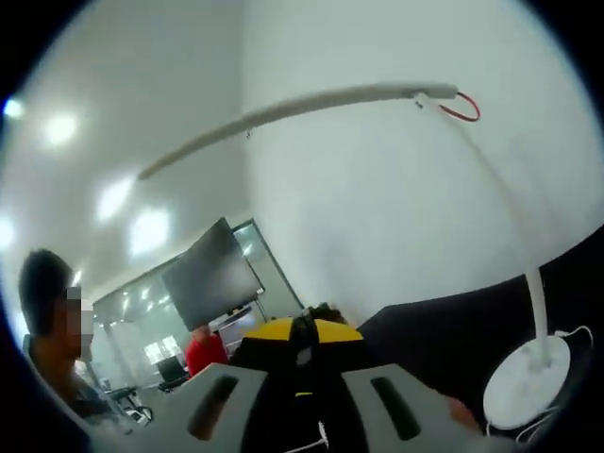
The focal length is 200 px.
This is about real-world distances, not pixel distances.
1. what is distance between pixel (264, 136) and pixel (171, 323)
118.5 in
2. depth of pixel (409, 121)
17.4 in
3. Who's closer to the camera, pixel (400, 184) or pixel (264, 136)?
pixel (400, 184)
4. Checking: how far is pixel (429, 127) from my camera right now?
15.6 in
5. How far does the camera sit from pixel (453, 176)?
15.8 in
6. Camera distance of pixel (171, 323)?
94.5 in
